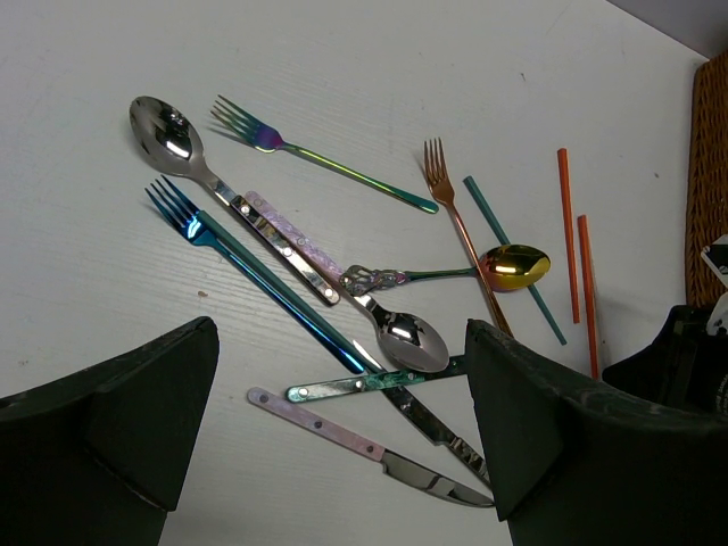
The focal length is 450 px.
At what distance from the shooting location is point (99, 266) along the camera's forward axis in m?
0.315

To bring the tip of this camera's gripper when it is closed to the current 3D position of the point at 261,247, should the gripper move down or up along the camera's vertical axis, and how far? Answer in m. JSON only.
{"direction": "up", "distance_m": 0.041}

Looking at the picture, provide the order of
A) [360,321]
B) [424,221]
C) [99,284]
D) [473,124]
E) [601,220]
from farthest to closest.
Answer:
[601,220] → [473,124] → [424,221] → [360,321] → [99,284]

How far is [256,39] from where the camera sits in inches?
15.25

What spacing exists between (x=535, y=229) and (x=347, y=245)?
20.1 cm

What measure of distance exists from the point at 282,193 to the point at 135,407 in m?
0.291

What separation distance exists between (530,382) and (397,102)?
1.248 ft

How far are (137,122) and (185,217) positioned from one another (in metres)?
0.075

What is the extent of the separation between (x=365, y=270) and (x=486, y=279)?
0.392 feet

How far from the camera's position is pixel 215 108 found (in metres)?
0.364

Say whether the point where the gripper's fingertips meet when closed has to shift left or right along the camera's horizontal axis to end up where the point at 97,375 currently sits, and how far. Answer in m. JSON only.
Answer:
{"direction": "left", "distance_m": 0.048}

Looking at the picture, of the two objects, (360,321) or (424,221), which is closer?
(360,321)

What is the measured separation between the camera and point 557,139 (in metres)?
0.482

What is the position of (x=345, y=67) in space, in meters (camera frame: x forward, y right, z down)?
(0.411, -0.009, -0.194)

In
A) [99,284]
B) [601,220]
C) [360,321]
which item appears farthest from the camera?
[601,220]

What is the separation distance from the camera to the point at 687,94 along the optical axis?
22.67 inches

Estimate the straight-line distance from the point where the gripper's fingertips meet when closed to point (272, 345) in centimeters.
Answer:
20.6

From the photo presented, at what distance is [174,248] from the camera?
33.3 centimetres

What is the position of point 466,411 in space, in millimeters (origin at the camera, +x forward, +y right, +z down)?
(387, 97, 116)

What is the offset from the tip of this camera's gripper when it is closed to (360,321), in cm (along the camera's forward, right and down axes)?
(22.1, 0.9, 2.0)

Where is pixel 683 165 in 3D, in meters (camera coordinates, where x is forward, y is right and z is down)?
(0.545, 0.405, -0.138)

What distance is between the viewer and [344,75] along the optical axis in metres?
0.409

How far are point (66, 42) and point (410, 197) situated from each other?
29.7 cm

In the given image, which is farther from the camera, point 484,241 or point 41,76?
point 484,241

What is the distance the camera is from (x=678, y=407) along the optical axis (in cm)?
33.8

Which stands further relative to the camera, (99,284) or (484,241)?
(484,241)

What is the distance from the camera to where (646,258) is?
0.493 metres
